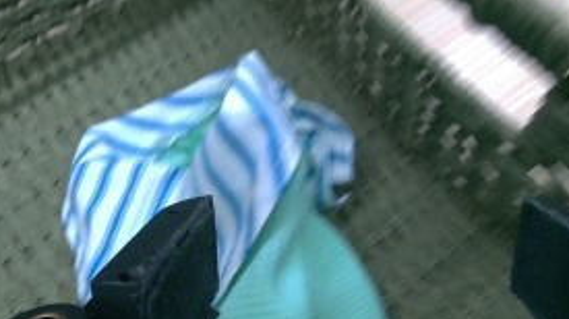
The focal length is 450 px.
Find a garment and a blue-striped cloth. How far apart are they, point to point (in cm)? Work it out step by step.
Garment: at (245, 146), depth ≈ 15.0 cm
Blue-striped cloth: at (216, 141), depth ≈ 15.0 cm
Offset in the image plane ≈ 1.0 cm
Depth offset = 15.0 − 15.0 = 0.0 cm
Distance = √(offset in the image plane² + depth offset²) = √(1.0² + 0.0²) = 1.0 cm
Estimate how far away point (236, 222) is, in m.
0.153
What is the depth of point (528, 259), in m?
0.096
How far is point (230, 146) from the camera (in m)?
0.150
